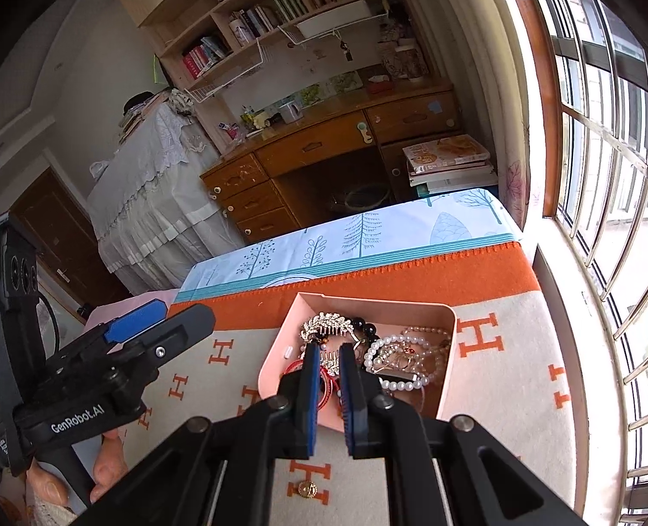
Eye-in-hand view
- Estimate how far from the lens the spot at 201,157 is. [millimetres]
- 1262 mm
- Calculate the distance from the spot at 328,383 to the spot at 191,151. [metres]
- 1.408 m
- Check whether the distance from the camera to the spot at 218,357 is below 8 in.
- no
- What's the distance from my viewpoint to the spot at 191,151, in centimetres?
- 119.9 cm
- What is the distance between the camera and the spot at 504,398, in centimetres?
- 16.7 cm
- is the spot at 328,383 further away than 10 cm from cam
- yes
